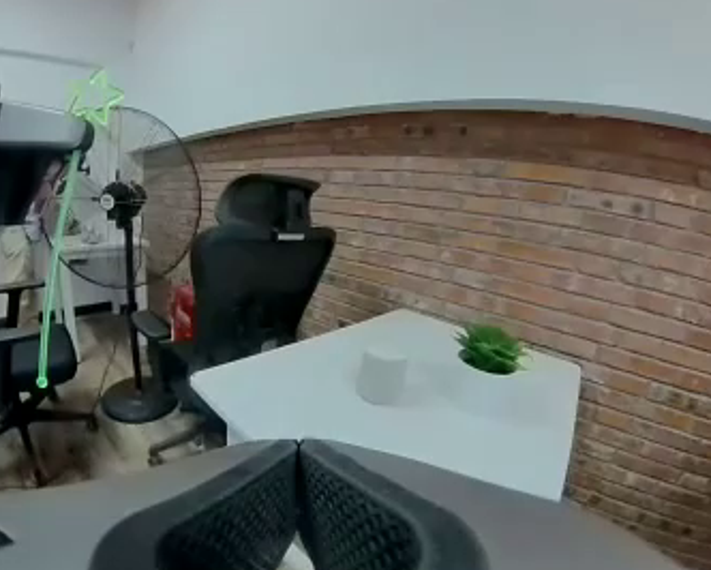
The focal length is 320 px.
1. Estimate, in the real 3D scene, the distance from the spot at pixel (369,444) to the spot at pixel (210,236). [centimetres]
60.0
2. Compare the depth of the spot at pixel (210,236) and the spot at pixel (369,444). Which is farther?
spot at pixel (210,236)
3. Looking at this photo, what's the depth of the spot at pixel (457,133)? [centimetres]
102.2
